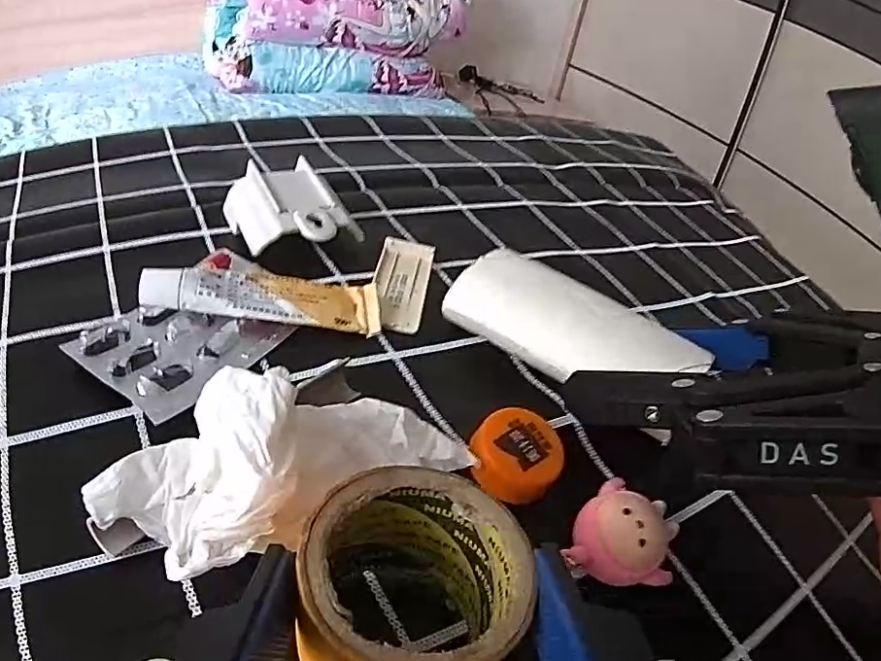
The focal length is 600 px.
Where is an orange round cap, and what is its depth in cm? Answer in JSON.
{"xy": [518, 453], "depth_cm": 18.3}
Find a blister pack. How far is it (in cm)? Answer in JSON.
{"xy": [163, 361], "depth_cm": 19.7}
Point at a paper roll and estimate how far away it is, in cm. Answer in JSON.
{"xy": [561, 327], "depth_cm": 20.9}
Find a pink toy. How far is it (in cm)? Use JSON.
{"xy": [620, 536], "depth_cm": 15.8}
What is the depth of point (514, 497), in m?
0.183
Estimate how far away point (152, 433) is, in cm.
17.7
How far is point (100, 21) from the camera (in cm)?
127.5
